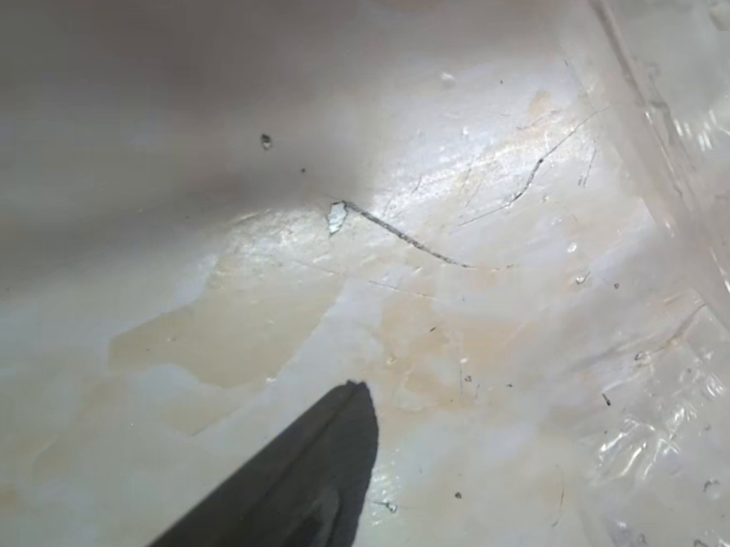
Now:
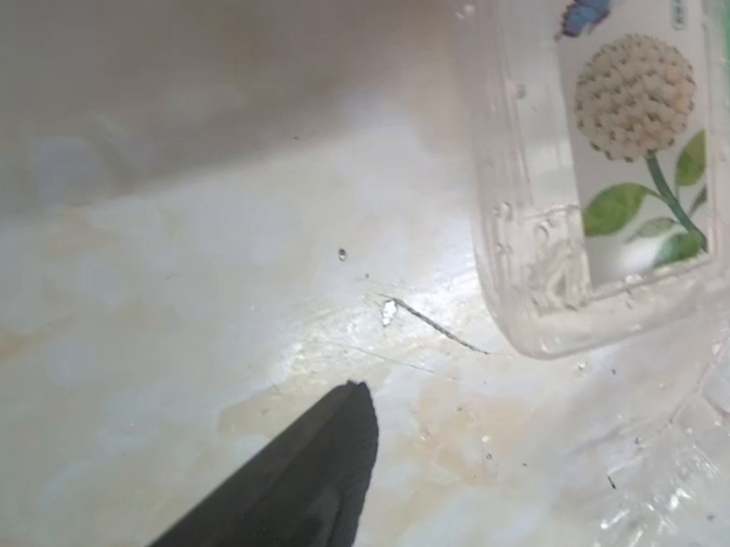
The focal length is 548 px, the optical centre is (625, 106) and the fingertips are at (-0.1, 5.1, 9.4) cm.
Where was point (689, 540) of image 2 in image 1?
[706, 476]
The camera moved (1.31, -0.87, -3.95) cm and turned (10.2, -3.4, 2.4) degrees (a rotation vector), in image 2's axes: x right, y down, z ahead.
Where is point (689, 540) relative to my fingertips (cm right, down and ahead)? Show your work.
Match in image 1: (706, 476)
Lens distortion: small
Corrected for the turn = (706, 476) rotated by (-10.2, 3.4, -2.4) degrees = (776, 640)
Disparity in y = 640 − 540 = 100 px
Pixels from centre = 640 − 106 = 534 px
Depth = (focal length × move down − pixels from centre × move ahead) / disparity = (548 × (-0.87) − 534 × (-3.95)) / 100 = (-476.76 − (-2109.3)) / 100 = 1632.54 / 100 = 16.3 cm
Right of the camera ≈ 1.9 cm
Down from the camera ≈ 12.1 cm
From the fingertips = (right, down, depth) − fingertips = (1.9, 12.1, 16.3) − (-0.1, 5.1, 9.4) = (2.0, 7.0, 6.9) cm
Between the fingers? no
